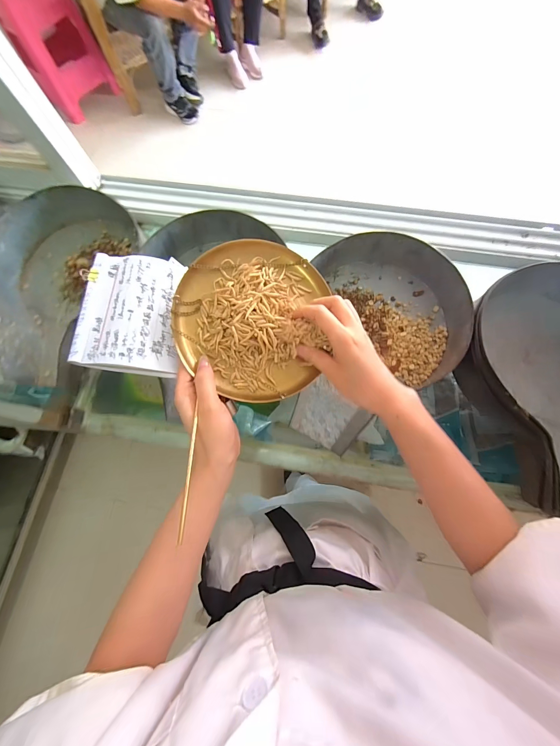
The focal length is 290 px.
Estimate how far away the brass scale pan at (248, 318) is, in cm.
33.0
